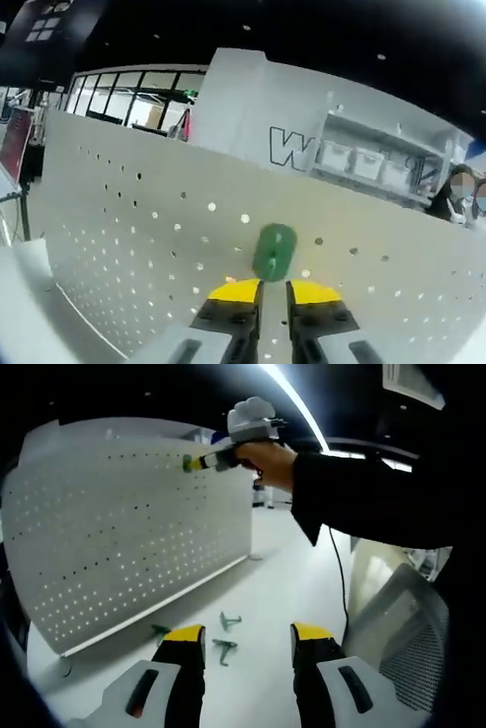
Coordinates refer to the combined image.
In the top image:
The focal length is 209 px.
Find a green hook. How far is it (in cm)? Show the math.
Pixel: (273, 251)
Opposite edges: (256, 248), (291, 257)
Apparent size = √((291 − 256)² + (257 − 248)²) = 36 px
True size ≈ 2.5 cm
Depth = focal length × true size ÷ apparent size = 209 × 2.5 ÷ 36 = 14.5 cm
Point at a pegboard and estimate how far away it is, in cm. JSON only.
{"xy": [141, 245], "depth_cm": 15.8}
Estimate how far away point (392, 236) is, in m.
0.123
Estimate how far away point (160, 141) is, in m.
0.149
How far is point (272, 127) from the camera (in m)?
2.617
